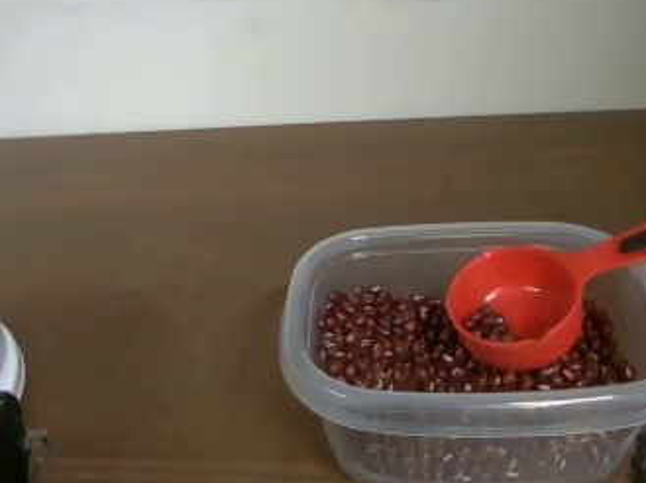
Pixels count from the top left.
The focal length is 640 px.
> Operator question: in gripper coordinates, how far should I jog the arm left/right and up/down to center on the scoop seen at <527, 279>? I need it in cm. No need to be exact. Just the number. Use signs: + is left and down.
[-9, 9]
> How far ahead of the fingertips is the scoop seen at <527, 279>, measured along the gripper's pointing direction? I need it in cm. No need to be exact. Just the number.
19
